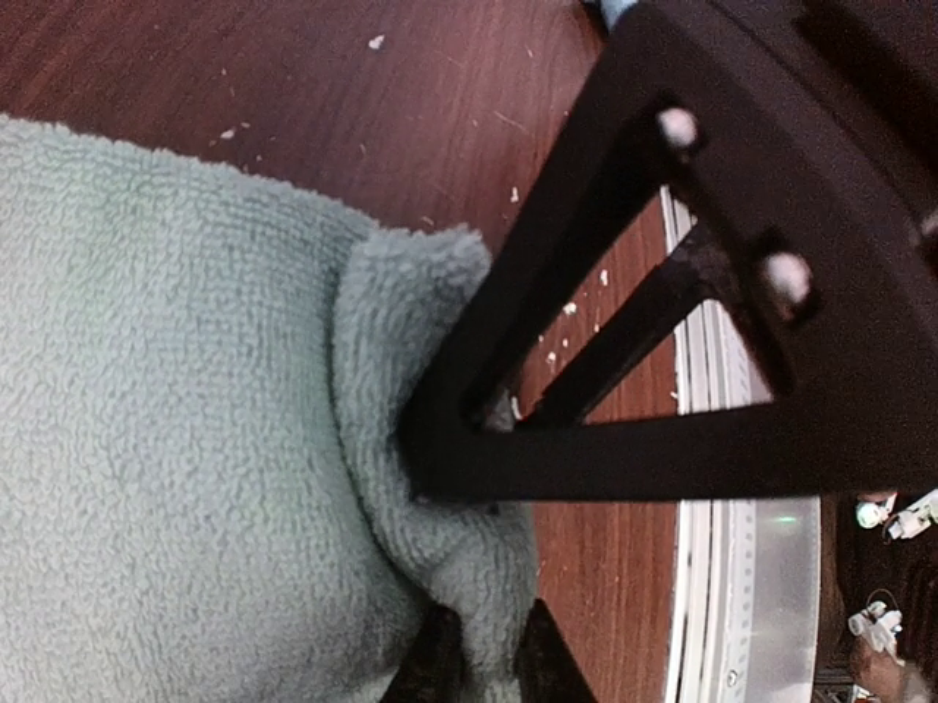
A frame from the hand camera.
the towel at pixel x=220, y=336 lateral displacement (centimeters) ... 4.1 to the left
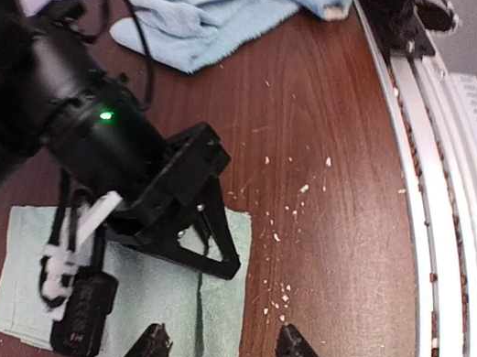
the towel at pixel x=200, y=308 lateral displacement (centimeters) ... 1.4 to the left
